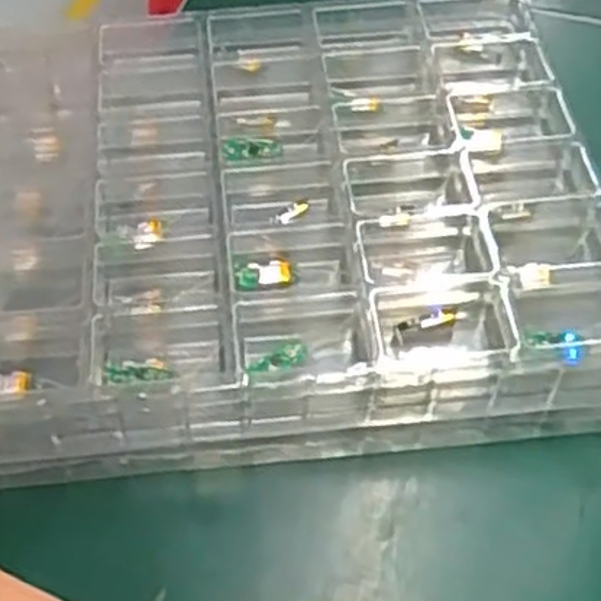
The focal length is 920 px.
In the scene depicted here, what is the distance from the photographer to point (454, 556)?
367 mm

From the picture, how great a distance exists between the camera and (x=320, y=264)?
0.42 metres

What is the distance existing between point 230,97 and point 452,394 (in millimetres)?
193

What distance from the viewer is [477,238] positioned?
41.9 centimetres

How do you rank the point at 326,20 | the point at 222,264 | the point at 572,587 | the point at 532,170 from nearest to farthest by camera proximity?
1. the point at 572,587
2. the point at 222,264
3. the point at 532,170
4. the point at 326,20

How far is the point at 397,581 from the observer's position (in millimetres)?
361

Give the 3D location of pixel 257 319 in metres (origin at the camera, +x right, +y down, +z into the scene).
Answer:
(-0.019, 0.008, 0.395)

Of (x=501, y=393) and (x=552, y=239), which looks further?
(x=552, y=239)

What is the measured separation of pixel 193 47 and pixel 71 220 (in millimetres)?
125

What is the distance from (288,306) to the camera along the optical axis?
38.9 centimetres

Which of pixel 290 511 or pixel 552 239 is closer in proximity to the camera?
pixel 290 511

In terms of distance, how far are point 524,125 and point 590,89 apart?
0.522ft

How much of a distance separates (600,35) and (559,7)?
1.24 inches

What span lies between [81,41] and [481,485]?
30.1 centimetres

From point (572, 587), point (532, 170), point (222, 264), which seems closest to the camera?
point (572, 587)

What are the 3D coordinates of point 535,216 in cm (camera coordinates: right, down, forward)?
(10.8, -3.9, 42.4)

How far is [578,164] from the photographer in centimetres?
44.0

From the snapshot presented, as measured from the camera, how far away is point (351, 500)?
1.242 feet

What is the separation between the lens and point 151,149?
0.46 meters

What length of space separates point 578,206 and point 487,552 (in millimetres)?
160

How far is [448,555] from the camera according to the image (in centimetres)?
36.7

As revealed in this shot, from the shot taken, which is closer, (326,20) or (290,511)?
(290,511)

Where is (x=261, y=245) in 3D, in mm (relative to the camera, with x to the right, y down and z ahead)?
(-18, -25, 416)
